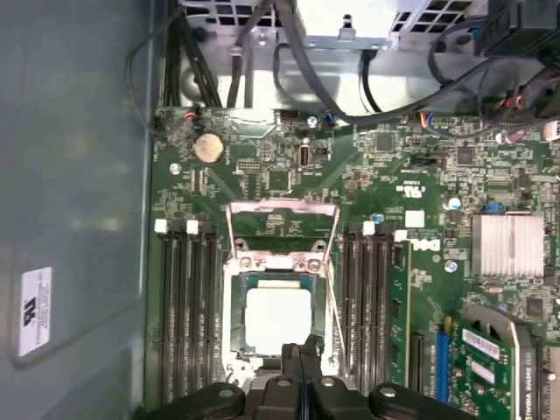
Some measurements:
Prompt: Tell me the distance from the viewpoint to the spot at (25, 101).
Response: 11.6 cm

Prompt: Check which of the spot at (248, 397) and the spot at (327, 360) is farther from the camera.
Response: The spot at (327, 360)

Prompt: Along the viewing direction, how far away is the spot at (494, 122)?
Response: 24.3 cm

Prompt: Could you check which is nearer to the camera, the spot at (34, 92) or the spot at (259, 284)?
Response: The spot at (34, 92)

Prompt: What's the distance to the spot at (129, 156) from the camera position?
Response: 20.9 cm

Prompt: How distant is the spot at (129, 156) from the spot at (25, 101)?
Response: 9.3 cm

